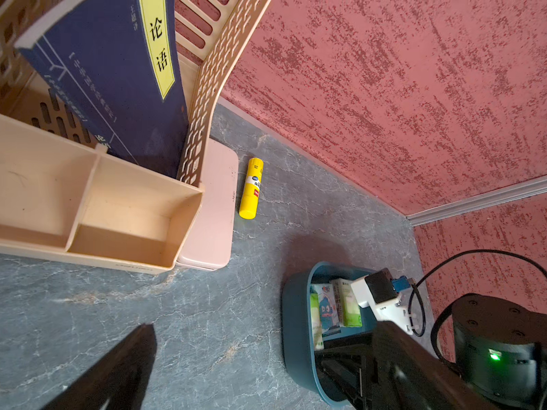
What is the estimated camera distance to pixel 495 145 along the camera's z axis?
54.6cm

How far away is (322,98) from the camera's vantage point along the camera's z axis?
43.6 centimetres

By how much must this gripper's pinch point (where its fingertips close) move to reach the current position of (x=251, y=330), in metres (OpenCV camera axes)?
(-0.027, 0.106, 0.211)

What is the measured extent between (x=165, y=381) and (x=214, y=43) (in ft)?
1.330

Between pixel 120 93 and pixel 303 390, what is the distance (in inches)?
15.76

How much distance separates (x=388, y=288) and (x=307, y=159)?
31.3cm

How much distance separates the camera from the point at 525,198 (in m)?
0.693

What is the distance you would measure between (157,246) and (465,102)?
569 millimetres

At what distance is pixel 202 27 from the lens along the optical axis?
0.328 m

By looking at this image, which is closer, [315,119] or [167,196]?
[167,196]

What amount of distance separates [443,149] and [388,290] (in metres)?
0.447

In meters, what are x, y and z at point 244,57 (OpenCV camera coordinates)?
(-0.046, -0.223, 0.368)

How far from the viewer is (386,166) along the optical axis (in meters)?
0.624

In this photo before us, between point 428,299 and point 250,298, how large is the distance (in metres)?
0.681

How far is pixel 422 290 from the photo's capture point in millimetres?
728

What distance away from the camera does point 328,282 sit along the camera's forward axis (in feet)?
1.337

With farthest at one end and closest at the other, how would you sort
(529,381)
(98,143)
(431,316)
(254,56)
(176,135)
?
(431,316) → (254,56) → (176,135) → (529,381) → (98,143)

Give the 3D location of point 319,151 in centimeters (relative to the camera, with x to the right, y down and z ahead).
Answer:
(11.2, -12.3, 57.1)

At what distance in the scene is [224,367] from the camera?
269 mm

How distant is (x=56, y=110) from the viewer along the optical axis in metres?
0.226

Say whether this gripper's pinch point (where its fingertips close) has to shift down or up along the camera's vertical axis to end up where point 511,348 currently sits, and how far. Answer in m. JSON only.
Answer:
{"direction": "down", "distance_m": 0.054}

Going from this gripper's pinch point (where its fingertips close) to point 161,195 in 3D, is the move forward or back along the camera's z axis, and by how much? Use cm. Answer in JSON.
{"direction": "forward", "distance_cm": 11.8}

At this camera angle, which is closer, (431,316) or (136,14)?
(136,14)

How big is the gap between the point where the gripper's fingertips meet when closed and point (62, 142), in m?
0.172

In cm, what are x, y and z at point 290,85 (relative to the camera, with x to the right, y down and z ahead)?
(2.9, -20.0, 41.2)

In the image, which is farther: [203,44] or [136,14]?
[203,44]

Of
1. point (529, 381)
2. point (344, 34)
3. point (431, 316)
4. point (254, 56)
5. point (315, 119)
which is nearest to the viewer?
point (529, 381)
